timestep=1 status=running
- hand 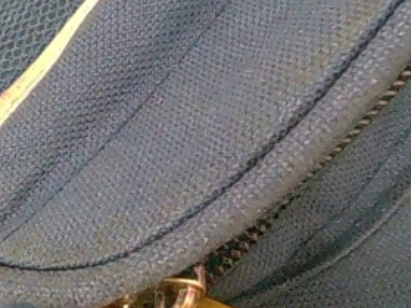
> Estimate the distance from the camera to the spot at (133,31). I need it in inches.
The camera is 3.5 in from the spot at (133,31).
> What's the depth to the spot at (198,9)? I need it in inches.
About 3.5 in from the camera.
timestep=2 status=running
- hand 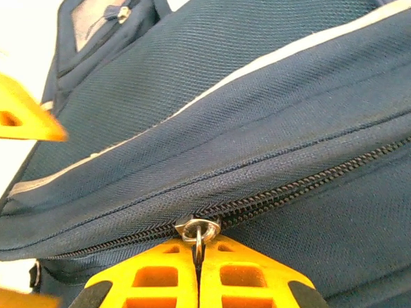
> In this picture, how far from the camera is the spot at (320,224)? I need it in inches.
Close to 4.0 in.
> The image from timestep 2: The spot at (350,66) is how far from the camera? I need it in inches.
I'd estimate 3.9 in.
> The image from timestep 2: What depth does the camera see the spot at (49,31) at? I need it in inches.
That's 17.6 in.
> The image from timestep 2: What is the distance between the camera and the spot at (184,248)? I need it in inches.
It's 3.2 in away.
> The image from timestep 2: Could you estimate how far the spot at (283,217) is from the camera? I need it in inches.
4.1 in from the camera.
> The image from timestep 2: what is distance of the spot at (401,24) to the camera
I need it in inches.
3.8 in, roughly.
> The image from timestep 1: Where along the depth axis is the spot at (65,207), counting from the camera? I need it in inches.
Looks like 3.3 in.
